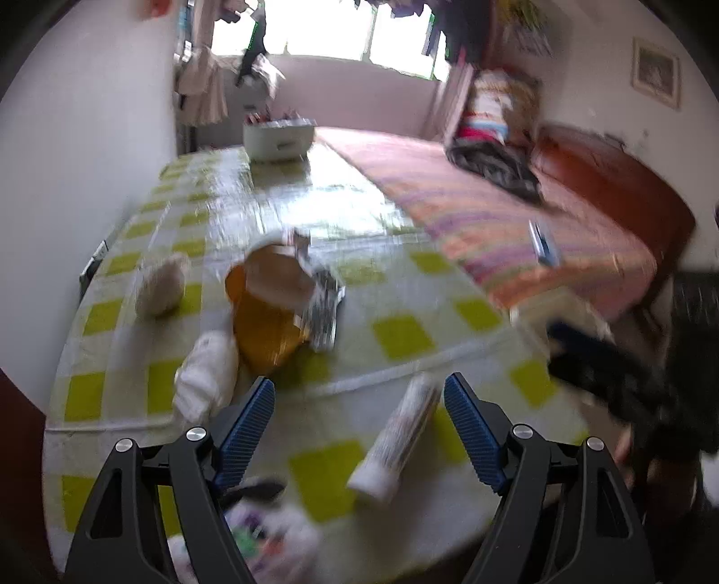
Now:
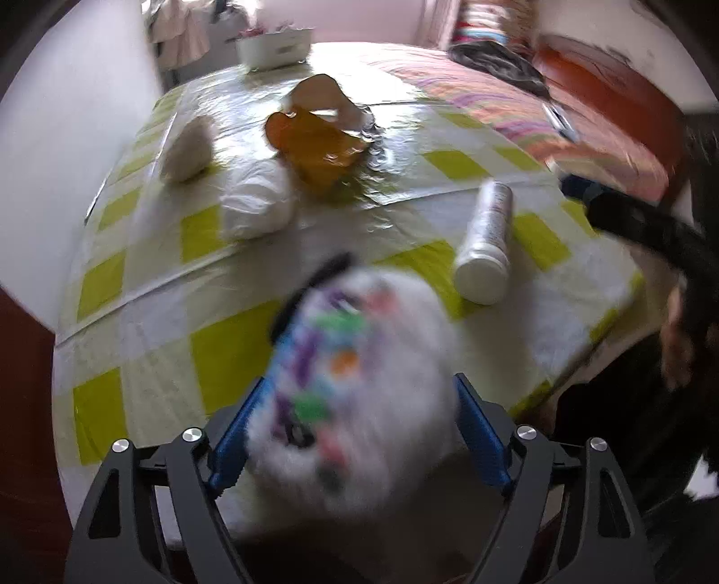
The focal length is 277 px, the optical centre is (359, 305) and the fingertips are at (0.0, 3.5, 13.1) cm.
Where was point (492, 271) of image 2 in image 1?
[375, 495]
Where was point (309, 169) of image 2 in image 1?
[250, 355]
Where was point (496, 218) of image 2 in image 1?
[400, 438]
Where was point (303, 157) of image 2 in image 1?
[246, 342]
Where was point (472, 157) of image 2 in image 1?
[424, 323]
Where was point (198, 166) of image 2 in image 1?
[168, 306]
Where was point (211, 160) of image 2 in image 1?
[182, 300]
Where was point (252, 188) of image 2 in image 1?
[194, 386]
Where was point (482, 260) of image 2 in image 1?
[367, 487]
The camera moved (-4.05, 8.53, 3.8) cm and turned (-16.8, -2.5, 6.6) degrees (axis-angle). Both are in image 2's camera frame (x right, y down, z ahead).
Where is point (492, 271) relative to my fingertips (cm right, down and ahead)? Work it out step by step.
Match in image 1: (375, 495)
Lens distortion: too large to triangulate
Depth ≈ 12.9 cm
Right of the camera ≈ 6.8 cm
Down from the camera ≈ -1.7 cm
Offset = (right, down, depth) − fingertips = (6.8, -1.7, 12.9) − (0.0, 3.5, 13.1) = (6.8, -5.2, -0.2) cm
Between the fingers? no
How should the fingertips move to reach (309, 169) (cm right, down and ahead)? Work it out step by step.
Match in image 1: (250, 355)
Lens distortion: too large to triangulate
Depth ≈ 17.5 cm
Right of the camera ≈ -3.5 cm
Down from the camera ≈ -9.6 cm
Offset = (right, down, depth) − fingertips = (-3.5, -9.6, 17.5) − (0.0, 3.5, 13.1) = (-3.5, -13.1, 4.4) cm
Between the fingers? no
